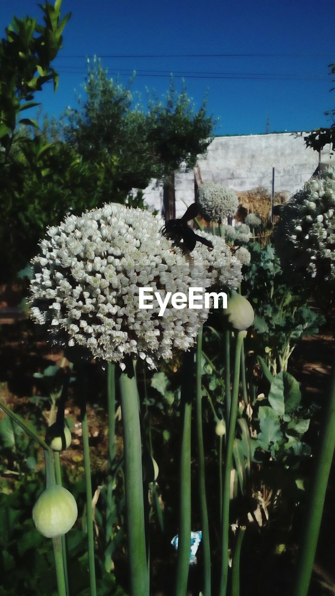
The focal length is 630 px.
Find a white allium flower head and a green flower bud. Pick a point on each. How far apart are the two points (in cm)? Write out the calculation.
White allium flower head: pixel (114, 280), depth ≈ 29.9 cm
Green flower bud: pixel (55, 512), depth ≈ 28.7 cm
Offset across the image ≈ 10.9 cm
Depth offset = 29.9 - 28.7 = 1.2 cm
Distance = √(offset across the image² + depth offset²) = √(10.9² + 1.2²) = 11.0 cm
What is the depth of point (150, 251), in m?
0.311
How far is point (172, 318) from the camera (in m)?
0.315
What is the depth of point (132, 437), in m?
0.311
